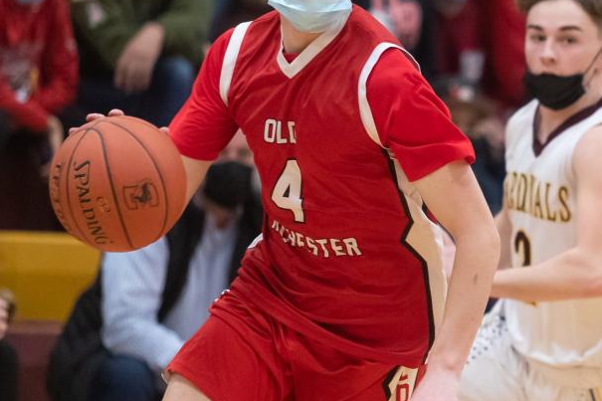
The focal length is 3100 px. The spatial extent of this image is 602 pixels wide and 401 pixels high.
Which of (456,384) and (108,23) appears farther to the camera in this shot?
(108,23)

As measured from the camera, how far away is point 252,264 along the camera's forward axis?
328 inches

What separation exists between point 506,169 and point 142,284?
6.52 feet

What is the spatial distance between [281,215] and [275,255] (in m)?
0.27

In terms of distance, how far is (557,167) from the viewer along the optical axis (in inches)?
371

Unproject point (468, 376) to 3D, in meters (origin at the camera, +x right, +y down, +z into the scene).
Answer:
(0.53, 0.56, 9.80)

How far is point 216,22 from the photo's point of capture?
14604mm

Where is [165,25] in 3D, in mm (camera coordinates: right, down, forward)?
(-581, -752, 13304)

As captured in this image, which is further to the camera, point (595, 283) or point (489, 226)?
point (595, 283)

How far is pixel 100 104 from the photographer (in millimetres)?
13619

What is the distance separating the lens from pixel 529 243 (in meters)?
9.66

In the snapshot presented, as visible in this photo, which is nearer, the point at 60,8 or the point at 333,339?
the point at 333,339

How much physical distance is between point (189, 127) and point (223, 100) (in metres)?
0.13

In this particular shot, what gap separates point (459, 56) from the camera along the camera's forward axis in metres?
15.0

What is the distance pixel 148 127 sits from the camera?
26.2 ft

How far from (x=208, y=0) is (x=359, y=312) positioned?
5811 millimetres

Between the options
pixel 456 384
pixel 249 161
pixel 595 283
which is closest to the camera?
pixel 456 384

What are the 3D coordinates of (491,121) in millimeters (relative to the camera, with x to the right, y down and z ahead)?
(835, -345, 13600)

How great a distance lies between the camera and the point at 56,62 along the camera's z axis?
13.4 metres

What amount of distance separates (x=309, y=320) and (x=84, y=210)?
27.5 inches

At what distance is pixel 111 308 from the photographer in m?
11.2

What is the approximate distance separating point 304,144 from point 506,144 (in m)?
2.43

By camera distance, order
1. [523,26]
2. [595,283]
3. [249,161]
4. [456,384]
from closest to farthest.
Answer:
1. [456,384]
2. [595,283]
3. [249,161]
4. [523,26]
